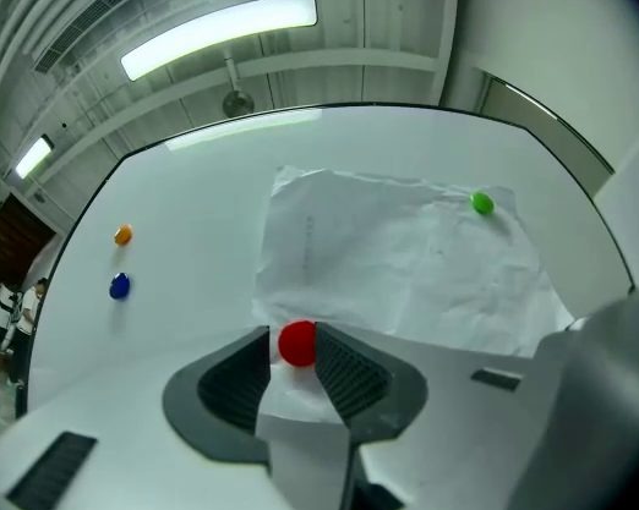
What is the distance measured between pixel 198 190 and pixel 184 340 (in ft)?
0.582

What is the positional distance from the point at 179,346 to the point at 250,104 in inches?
50.19

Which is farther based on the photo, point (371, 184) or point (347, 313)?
point (371, 184)

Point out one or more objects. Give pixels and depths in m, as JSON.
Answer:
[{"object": "red magnet", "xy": [298, 343], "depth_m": 0.121}]

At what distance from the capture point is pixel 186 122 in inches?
43.12

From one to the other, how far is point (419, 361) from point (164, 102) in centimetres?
178.5

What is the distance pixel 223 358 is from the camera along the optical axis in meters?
0.067

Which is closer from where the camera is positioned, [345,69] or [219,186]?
[219,186]

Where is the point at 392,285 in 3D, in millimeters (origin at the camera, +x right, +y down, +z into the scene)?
(54, 23, 136)

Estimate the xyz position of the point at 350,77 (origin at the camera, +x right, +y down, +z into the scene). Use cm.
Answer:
(29.4, -136.9, 106.6)

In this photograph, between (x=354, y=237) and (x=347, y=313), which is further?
(x=354, y=237)

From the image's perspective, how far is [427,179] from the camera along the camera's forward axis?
199 millimetres

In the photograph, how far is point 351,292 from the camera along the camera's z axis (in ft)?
0.438

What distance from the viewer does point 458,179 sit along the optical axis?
201 millimetres

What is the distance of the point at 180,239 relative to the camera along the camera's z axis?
159 mm

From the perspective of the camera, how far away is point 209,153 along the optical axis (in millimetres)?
237

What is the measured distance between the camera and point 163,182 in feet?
0.681

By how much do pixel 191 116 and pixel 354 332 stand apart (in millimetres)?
1871
